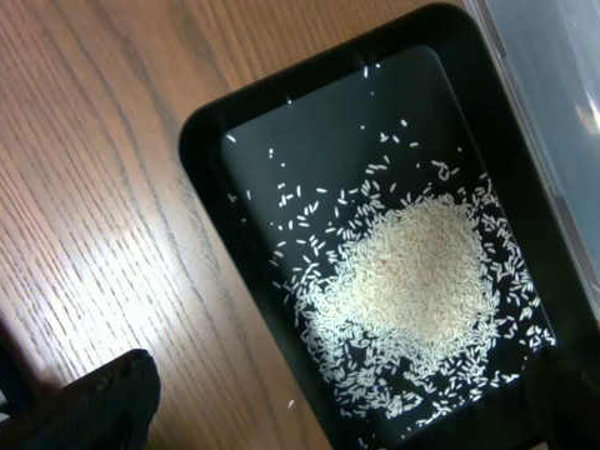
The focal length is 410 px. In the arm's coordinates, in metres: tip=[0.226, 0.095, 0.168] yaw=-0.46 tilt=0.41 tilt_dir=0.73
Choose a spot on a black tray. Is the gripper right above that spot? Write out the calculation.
Black tray: pixel (429, 50)
Where the gripper would land: (294, 257)
Error right in the image ~ 0.086 m
Error up in the image ~ 0.137 m
Image right, in the arm's axes = (cos(yaw), sin(yaw)) = (cos(-0.46), sin(-0.46)) = (0.896, -0.444)
Image up, in the arm's axes = (-sin(yaw), cos(yaw)) = (0.444, 0.896)
Move = error right * image right + error up * image up = 0.086 * (0.896, -0.444) + 0.137 * (0.444, 0.896) = (0.138, 0.085) m
New position = tip + move = (0.226, 0.095) + (0.138, 0.085) = (0.364, 0.180) m
Length of the move = sqrt(0.138**2 + 0.085**2) = 0.162 m
Lined up (within 0.02 m)? 0.162 >= 0.02, so no
